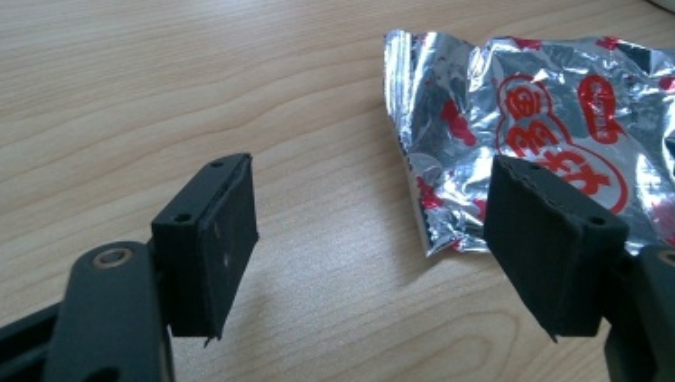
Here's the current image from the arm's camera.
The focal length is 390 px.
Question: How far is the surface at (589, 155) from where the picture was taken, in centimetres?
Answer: 16.0 cm.

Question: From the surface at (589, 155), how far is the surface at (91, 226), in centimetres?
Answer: 19.3 cm.

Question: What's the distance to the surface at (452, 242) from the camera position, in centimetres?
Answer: 13.6 cm.

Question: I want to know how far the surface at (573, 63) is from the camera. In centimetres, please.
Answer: 17.1 cm.

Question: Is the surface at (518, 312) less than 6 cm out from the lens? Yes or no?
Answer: No.

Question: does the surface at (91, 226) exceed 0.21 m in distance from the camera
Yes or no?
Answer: No.

